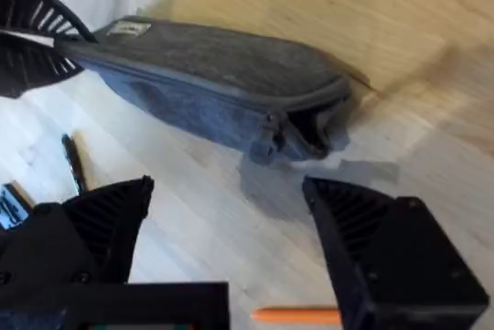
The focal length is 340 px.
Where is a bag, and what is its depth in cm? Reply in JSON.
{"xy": [241, 87], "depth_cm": 19.3}
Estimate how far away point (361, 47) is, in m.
0.233
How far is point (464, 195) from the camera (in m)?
0.216
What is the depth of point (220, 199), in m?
0.317
